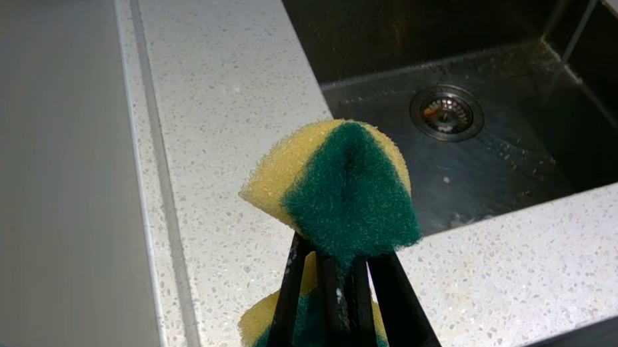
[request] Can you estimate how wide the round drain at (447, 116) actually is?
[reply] 11.7 centimeters
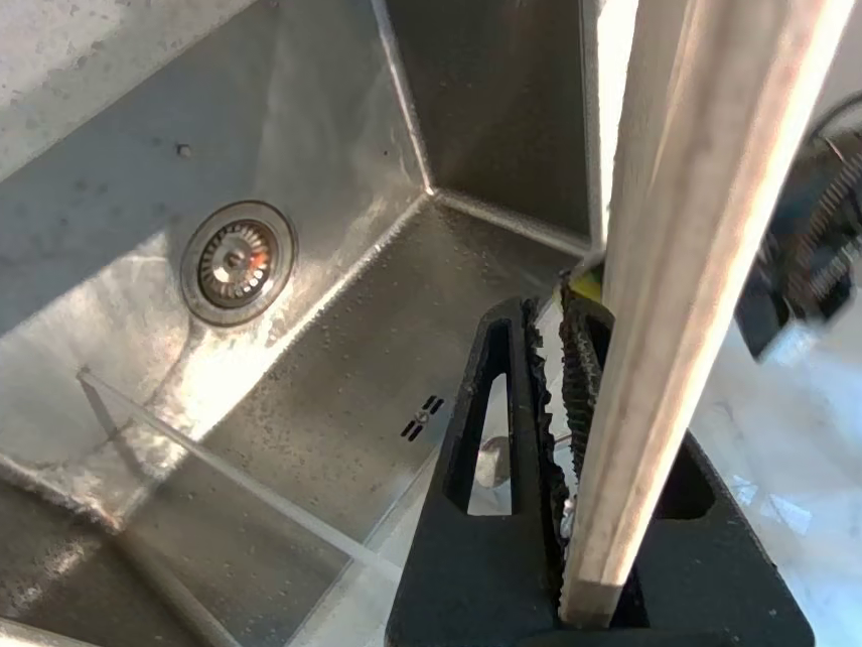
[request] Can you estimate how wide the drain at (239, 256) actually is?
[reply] 11.6 centimeters
